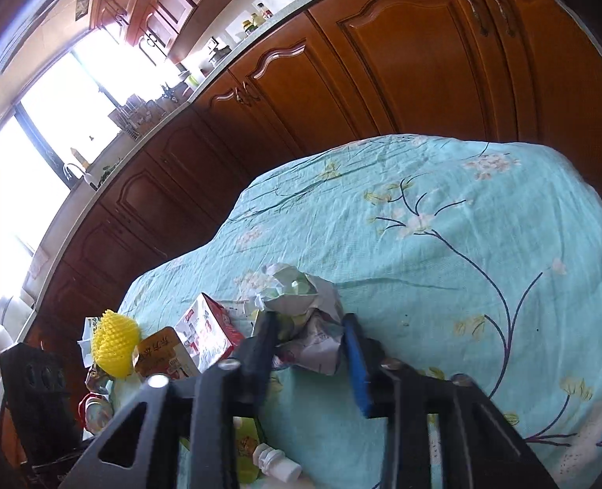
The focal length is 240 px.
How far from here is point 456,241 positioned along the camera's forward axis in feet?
0.432

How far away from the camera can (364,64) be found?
0.522 m

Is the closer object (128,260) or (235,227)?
(235,227)

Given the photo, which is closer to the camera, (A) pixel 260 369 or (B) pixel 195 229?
(A) pixel 260 369

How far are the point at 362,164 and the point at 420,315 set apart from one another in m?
0.292

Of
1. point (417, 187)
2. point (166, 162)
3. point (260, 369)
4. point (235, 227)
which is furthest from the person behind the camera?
point (166, 162)

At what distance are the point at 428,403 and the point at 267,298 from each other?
0.280 ft

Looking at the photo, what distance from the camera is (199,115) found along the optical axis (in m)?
1.126

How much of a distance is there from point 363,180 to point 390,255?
19.8 cm

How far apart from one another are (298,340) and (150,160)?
1.291 metres

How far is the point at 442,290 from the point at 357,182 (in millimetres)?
240

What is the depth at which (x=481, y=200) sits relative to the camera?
136mm

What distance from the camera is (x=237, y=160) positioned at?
1345mm

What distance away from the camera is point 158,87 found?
1.241m

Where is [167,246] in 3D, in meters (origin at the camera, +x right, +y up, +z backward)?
(-0.722, -0.001, -1.168)

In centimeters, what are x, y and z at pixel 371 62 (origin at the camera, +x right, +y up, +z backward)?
(18.9, 50.6, -50.8)

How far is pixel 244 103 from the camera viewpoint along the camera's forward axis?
906mm

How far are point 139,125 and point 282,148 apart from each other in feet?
3.381

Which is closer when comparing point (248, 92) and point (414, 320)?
point (414, 320)

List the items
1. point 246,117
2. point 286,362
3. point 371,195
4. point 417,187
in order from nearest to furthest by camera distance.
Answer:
point 286,362
point 417,187
point 371,195
point 246,117

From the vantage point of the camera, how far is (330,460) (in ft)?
0.291

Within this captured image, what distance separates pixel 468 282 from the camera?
112 mm

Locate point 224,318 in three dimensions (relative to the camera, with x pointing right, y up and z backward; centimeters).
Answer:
(-6.4, -6.1, -19.0)
